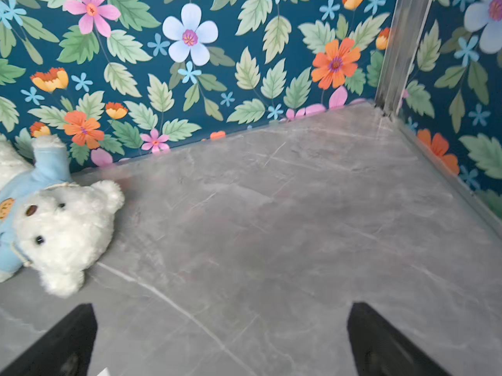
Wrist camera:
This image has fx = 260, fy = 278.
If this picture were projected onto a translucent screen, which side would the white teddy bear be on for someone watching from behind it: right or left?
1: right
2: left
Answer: 1
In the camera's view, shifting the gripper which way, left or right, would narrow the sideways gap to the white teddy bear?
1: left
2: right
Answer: 1
